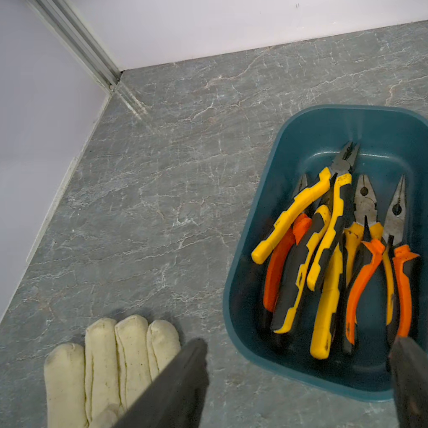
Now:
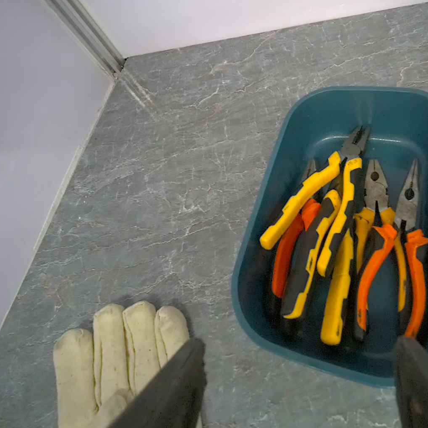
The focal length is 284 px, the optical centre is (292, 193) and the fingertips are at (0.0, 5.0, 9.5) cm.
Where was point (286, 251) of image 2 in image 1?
[278, 266]
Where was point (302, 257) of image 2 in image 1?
[292, 271]
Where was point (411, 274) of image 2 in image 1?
[398, 288]
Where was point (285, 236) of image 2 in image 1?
[276, 251]
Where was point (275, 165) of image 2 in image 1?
[267, 179]
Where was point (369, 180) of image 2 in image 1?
[359, 195]
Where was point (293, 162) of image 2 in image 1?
[285, 176]
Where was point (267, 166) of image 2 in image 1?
[260, 180]
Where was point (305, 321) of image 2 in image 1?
[295, 335]
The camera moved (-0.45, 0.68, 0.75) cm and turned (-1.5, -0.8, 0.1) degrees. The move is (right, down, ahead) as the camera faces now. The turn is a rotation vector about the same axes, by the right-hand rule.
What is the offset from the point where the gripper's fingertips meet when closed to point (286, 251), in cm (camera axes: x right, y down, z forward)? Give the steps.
Same point in image 1: (278, 266)
Lens distortion: small
Corrected for the turn = (278, 266) rotated by (1.5, 0.8, -0.1) degrees = (282, 258)
Disparity in y = 258 - 251 = 7 px, too small to triangulate
Estimated depth ≈ 28.0 cm
Right of the camera ≈ -0.6 cm
Down from the camera ≈ 5.4 cm
From the fingertips = (right, down, depth) - fingertips = (-0.6, 5.4, 28.0) - (0.0, 5.0, 9.5) = (-0.6, 0.4, 18.5) cm
Would the fingertips close on that exact spot? no
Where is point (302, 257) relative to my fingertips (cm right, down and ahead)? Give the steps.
Same point in image 1: (292, 271)
Lens distortion: small
Corrected for the turn = (292, 271) rotated by (1.5, 0.8, -0.1) degrees = (296, 263)
Disparity in x = 296 - 302 = -6 px, too small to triangulate
Estimated depth ≈ 23.5 cm
Right of the camera ≈ 0.8 cm
Down from the camera ≈ 4.9 cm
From the fingertips = (right, down, depth) - fingertips = (0.8, 4.9, 23.5) - (0.0, 5.0, 9.5) = (0.8, -0.1, 14.0) cm
Would the fingertips close on that exact spot? no
